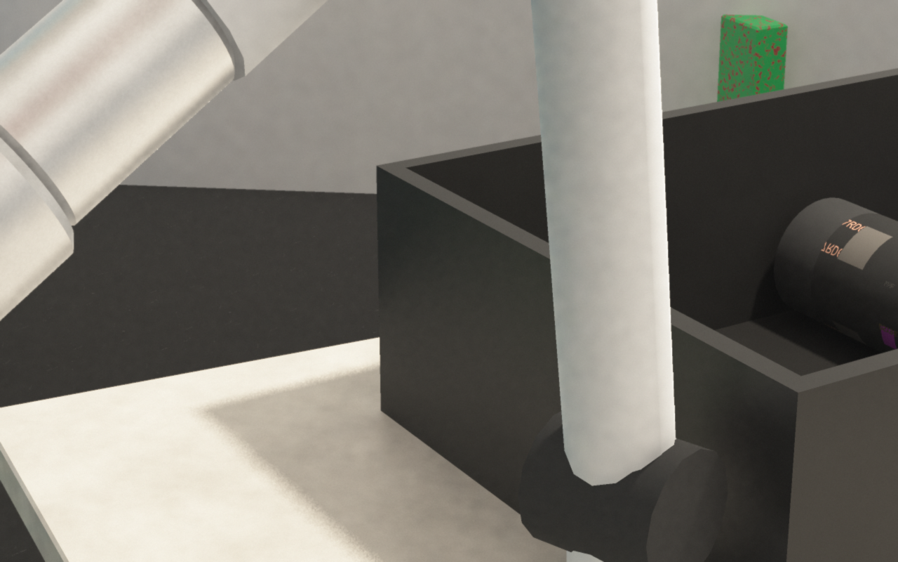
Operator: Which is farther out, the spot at 880,510 or the spot at 754,143?
Robot: spot at 754,143
Operator: Compared with the spot at 203,112, is the spot at 377,372 farther from the camera? True or false?
Robot: false
Operator: Can you tell how far the spot at 555,554 is from the camera in feet? A rough figure will do. Just the number.
Robot: 4
Operator: Camera distance of the spot at 816,254 in feet? A rough figure will do. Just the number.
Robot: 4
